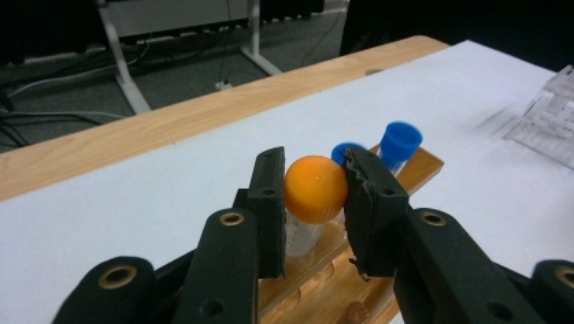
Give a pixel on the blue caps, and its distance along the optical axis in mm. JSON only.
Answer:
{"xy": [399, 140], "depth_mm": 129}

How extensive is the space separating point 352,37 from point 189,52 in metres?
0.987

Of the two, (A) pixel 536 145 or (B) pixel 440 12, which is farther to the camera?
(B) pixel 440 12

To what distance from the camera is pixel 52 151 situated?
0.982 ft

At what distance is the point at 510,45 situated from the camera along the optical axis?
3.027ft

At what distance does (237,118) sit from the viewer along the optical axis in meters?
0.367

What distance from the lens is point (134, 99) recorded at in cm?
137.0

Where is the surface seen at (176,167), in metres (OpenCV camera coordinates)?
(-0.102, 0.005, 0.271)

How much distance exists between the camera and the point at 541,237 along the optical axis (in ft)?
0.807

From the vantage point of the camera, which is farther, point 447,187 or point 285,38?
point 285,38

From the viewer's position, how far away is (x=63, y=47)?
1.621 m

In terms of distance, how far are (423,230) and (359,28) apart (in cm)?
155.7

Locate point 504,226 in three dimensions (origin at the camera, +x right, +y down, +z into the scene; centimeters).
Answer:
(18.6, 5.5, 25.2)

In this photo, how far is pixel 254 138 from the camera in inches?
12.22

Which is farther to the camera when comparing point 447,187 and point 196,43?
point 196,43

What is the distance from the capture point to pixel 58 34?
1.575 m

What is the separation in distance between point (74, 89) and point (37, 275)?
1.600 m

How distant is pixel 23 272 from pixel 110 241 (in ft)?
0.165

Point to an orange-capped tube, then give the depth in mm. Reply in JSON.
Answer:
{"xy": [314, 190], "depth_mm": 84}
